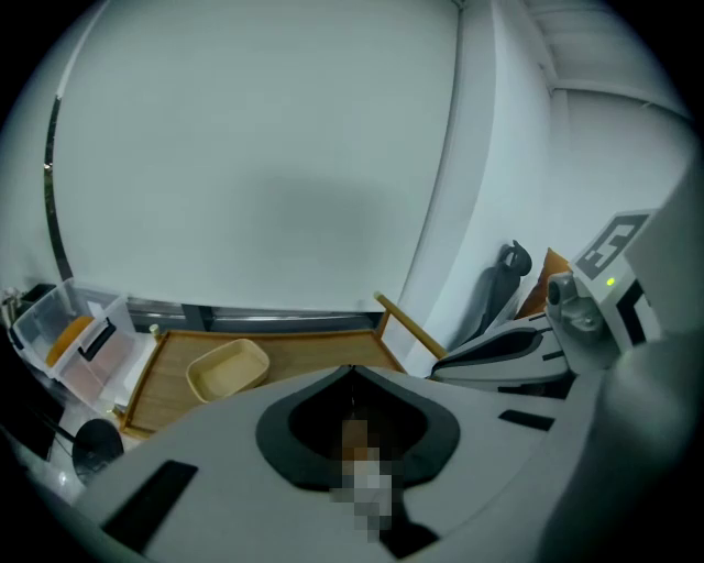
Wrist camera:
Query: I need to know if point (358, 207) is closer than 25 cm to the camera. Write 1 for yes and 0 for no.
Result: 0
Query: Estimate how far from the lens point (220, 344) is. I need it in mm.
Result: 353 mm
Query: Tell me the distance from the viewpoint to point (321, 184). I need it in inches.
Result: 18.1 in
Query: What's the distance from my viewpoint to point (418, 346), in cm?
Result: 76.3 cm
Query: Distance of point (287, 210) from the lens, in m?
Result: 0.463 m
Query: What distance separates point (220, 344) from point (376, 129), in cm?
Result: 78.9 cm
